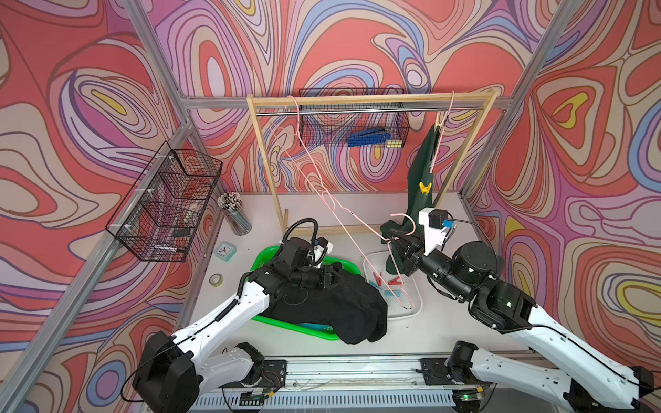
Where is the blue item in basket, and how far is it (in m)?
(362, 138), 0.836 m
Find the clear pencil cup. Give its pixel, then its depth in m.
(232, 204), 0.942 m
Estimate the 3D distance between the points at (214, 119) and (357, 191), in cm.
69.4
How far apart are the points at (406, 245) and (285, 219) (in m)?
0.673
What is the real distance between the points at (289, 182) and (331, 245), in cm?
57.9
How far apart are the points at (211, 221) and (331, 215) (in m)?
0.728
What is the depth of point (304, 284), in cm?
65.0
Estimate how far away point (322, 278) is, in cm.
66.5
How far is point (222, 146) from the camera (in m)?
1.051
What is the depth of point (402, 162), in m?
1.143
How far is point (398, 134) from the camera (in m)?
0.923
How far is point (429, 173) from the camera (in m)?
0.671
